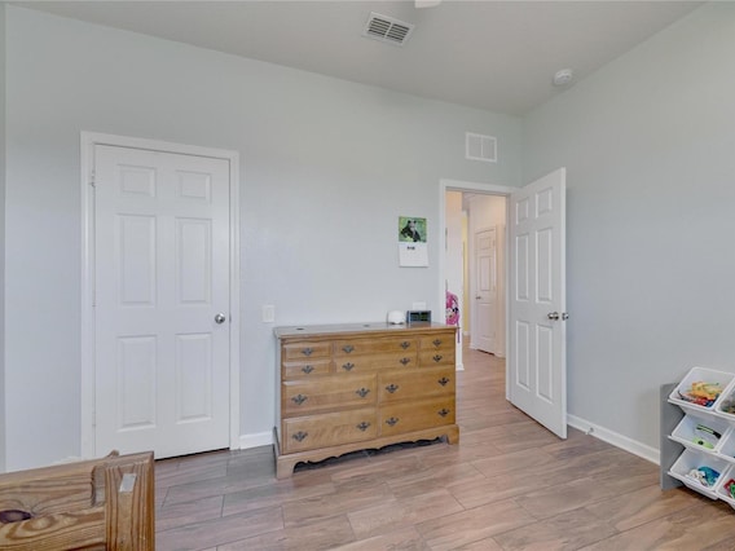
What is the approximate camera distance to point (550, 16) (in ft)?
6.69

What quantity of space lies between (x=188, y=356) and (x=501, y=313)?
14.5 feet

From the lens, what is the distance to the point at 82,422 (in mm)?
2240

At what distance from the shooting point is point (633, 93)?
232 centimetres

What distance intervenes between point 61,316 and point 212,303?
2.82 feet

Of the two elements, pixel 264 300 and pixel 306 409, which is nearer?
pixel 306 409

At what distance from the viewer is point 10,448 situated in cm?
210

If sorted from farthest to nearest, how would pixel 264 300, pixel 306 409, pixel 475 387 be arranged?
1. pixel 475 387
2. pixel 264 300
3. pixel 306 409

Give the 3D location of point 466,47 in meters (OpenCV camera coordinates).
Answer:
(0.71, -1.62, 2.35)

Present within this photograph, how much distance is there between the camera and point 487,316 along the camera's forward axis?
18.3 ft

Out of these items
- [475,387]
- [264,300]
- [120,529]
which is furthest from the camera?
[475,387]

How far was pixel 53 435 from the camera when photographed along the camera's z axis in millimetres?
2187

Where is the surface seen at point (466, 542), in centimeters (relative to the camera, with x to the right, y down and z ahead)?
(47, 125, 154)

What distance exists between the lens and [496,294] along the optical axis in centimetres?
546

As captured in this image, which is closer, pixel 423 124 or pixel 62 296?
pixel 62 296

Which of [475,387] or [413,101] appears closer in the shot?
[413,101]

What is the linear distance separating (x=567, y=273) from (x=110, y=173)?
354 cm

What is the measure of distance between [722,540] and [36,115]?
4397mm

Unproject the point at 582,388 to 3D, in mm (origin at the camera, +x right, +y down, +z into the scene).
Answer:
(1793, 939, 2696)

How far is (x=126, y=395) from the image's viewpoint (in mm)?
2324

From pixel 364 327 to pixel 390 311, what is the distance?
18.4 inches

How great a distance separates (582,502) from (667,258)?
5.29 feet

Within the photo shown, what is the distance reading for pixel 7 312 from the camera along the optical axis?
2104 mm
